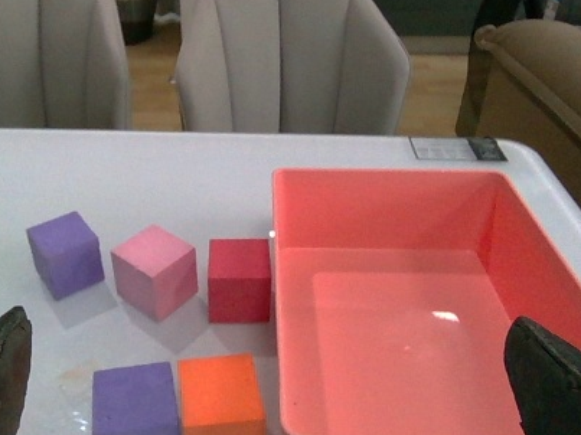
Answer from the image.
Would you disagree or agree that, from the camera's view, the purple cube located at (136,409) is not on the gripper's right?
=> Agree
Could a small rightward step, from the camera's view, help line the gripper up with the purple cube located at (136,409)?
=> No
